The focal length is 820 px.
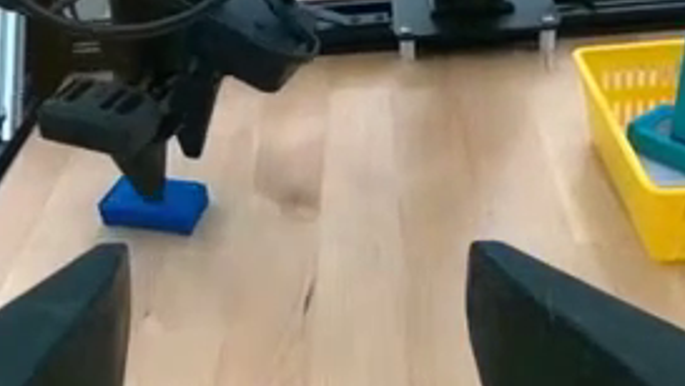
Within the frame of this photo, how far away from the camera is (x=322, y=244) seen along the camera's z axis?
481 mm

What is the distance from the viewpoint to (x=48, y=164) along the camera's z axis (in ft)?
1.879

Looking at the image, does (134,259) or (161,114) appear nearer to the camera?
(161,114)

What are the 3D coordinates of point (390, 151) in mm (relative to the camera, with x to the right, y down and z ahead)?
(30, -28, 553)

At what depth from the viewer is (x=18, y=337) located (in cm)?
7.4

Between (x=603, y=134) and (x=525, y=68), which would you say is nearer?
(x=603, y=134)

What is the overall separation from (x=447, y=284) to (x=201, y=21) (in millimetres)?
190

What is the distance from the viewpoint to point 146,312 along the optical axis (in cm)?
44.3

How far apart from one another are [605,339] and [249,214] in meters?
0.436

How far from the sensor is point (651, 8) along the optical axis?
0.656 metres

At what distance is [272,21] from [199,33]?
0.127ft

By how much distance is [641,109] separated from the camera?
544mm

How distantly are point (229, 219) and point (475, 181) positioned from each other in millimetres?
153

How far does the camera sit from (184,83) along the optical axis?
0.423m

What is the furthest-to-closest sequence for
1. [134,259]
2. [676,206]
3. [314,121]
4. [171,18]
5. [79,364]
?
[314,121] > [134,259] > [676,206] > [171,18] > [79,364]

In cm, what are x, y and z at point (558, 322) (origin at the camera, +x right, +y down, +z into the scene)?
(2.1, 1.3, 8.6)

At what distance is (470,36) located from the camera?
64.6 centimetres

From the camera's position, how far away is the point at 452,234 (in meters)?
0.479

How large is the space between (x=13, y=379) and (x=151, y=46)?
1.174 ft

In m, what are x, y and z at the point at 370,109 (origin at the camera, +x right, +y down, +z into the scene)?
(0.018, -0.062, 0.597)

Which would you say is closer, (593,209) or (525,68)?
(593,209)

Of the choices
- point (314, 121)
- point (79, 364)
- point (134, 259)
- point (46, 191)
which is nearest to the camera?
point (79, 364)

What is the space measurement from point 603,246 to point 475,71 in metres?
0.209
